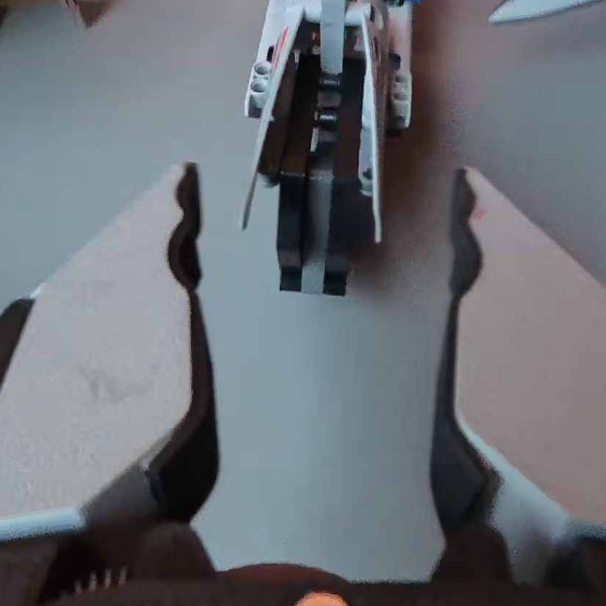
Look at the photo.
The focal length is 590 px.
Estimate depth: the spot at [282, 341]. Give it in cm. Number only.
23.2

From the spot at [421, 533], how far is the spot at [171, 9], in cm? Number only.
26.1

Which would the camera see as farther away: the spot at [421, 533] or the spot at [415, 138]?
spot at [415, 138]

